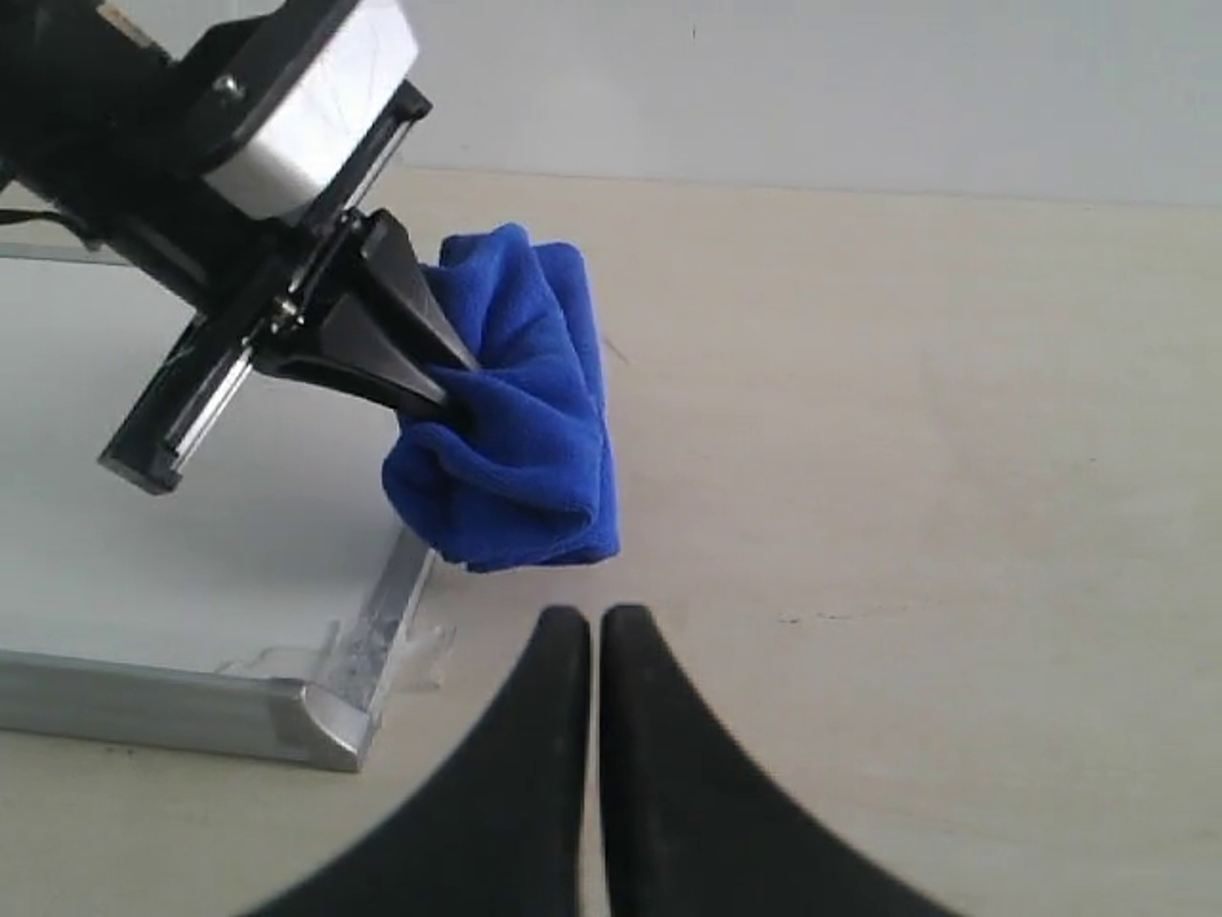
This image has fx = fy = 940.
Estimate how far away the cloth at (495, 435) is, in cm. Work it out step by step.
Physical size ≈ 11.5 cm
Opposite edges: (480, 234), (506, 569)
Size in the image = √((506 − 480)² + (569 − 234)²) = 336 px
Distance = focal length × physical size ÷ size in the image = 940 × 11.5 ÷ 336 = 32.2 cm
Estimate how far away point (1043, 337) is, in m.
0.498
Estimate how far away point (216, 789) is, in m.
0.288
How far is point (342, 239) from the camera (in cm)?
27.3
